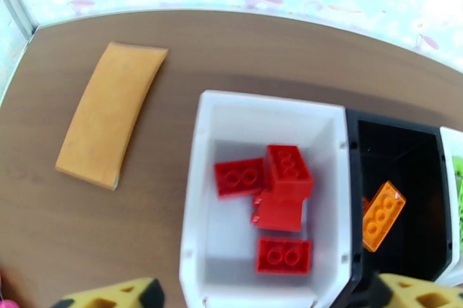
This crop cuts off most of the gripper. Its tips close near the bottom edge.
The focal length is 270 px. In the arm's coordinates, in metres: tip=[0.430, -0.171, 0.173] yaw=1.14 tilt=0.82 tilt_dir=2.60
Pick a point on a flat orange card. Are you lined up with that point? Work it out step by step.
Flat orange card: pixel (111, 113)
Where the gripper would land if lowered straight down: (240, 272)
Error right in the image ≈ -0.146 m
Error up in the image ≈ 0.153 m
Image right, in the arm's axes = (cos(yaw), sin(yaw)) = (cos(1.14), sin(1.14)) = (0.418, 0.909)
Image up, in the arm's axes = (-sin(yaw), cos(yaw)) = (-0.909, 0.418)
Move = error right × image right + error up × image up = -0.146 × (0.418, 0.909) + 0.153 × (-0.909, 0.418) = (-0.200, -0.069) m
New position = tip + move = (0.430, -0.171) + (-0.200, -0.069) = (0.230, -0.240) m
Length of the move = √((-0.200)² + (-0.069)²) = 0.212 m
Lined up (within 0.02 m)? 0.212 ≥ 0.02, so no
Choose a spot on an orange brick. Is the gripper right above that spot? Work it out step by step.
Orange brick: pixel (384, 215)
Where the gripper would land if lowered straight down: (240, 272)
Error right in the image ≈ 0.135 m
Error up in the image ≈ 0.050 m
Image right, in the arm's axes = (cos(yaw), sin(yaw)) = (cos(1.14), sin(1.14)) = (0.418, 0.909)
Image up, in the arm's axes = (-sin(yaw), cos(yaw)) = (-0.909, 0.418)
Move = error right × image right + error up × image up = 0.135 × (0.418, 0.909) + 0.050 × (-0.909, 0.418) = (0.011, 0.144) m
New position = tip + move = (0.430, -0.171) + (0.011, 0.144) = (0.441, -0.027) m
Length of the move = √(0.011² + 0.144²) = 0.144 m
Lined up (within 0.02 m)? 0.144 ≥ 0.02, so no
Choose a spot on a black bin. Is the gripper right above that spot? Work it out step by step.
Black bin: pixel (393, 126)
Where the gripper would land if lowered straight down: (240, 272)
Error right in the image ≈ 0.132 m
Error up in the image ≈ 0.123 m
Image right, in the arm's axes = (cos(yaw), sin(yaw)) = (cos(1.14), sin(1.14)) = (0.418, 0.909)
Image up, in the arm's axes = (-sin(yaw), cos(yaw)) = (-0.909, 0.418)
Move = error right × image right + error up × image up = 0.132 × (0.418, 0.909) + 0.123 × (-0.909, 0.418) = (-0.057, 0.171) m
New position = tip + move = (0.430, -0.171) + (-0.057, 0.171) = (0.373, 0.000) m
Length of the move = √((-0.057)² + 0.171²) = 0.180 m
Lined up (within 0.02 m)? 0.180 ≥ 0.02, so no
